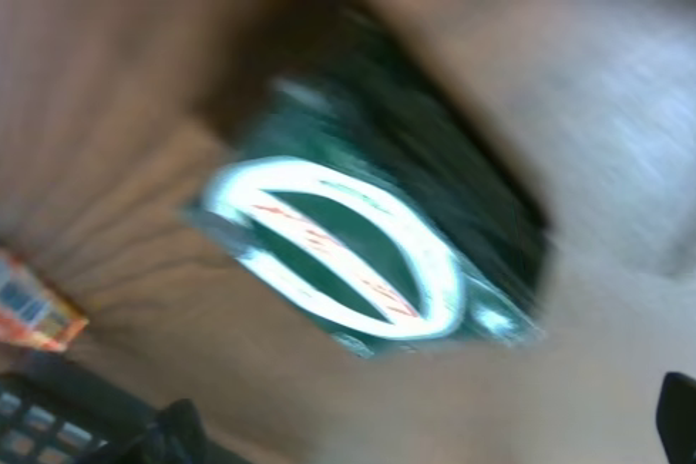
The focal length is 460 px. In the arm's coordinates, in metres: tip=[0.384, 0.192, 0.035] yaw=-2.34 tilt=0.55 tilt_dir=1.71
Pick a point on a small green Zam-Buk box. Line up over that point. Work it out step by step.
Small green Zam-Buk box: pixel (367, 208)
Going straight down, the gripper lands at: (477, 263)
Gap right in the picture: about -0.017 m
Gap up in the picture: about 0.036 m
Picture right, in the arm's axes = (cos(yaw), sin(yaw)) = (cos(-2.34), sin(-2.34)) = (-0.696, -0.718)
Picture up, in the arm's axes = (-sin(yaw), cos(yaw)) = (0.718, -0.696)
Move = gap right * picture right + gap up * picture up = -0.017 * (-0.696, -0.718) + 0.036 * (0.718, -0.696) = (0.038, -0.013) m
Target = tip + move = (0.384, 0.192) + (0.038, -0.013) = (0.422, 0.179) m
Distance to move = sqrt(0.038^2 + (-0.013)^2) = 0.040 m
Lined up before the move (within 0.02 m)? 0.040 >= 0.02, so no
